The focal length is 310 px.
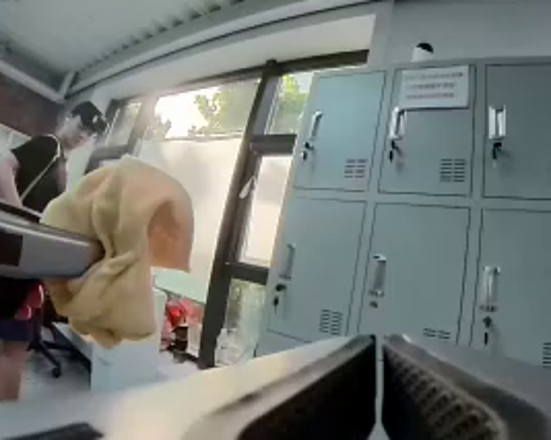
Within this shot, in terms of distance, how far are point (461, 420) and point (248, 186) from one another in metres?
2.055

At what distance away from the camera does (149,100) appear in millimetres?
3182

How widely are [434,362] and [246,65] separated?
2.585 metres

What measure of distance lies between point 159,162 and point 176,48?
972 millimetres

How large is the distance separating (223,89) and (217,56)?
291mm

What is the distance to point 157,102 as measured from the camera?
3.104 metres

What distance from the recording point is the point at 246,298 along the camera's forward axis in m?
2.063

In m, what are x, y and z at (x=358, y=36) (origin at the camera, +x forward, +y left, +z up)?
(1.682, -0.450, 1.134)

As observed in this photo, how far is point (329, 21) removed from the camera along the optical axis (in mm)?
1653

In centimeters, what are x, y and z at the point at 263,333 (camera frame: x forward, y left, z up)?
(97.1, 4.7, -34.3)

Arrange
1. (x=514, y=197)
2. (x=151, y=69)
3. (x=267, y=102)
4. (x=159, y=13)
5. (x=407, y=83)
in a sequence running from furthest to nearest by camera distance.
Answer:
(x=151, y=69) > (x=159, y=13) > (x=267, y=102) > (x=407, y=83) > (x=514, y=197)

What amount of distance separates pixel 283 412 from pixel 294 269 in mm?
879

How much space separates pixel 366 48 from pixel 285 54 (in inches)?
23.64

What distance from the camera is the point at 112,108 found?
12.033 feet

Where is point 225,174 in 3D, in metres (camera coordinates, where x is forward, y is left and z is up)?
(2.299, 0.357, 0.316)

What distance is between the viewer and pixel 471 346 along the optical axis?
2.032ft

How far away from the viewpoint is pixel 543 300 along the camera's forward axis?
53.3 centimetres

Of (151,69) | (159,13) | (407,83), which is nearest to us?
(407,83)

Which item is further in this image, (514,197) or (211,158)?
(211,158)

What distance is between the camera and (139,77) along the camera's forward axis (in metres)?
2.957

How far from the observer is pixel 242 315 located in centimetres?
206.5

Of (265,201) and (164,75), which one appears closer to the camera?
(265,201)

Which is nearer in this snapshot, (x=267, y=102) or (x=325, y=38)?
(x=325, y=38)
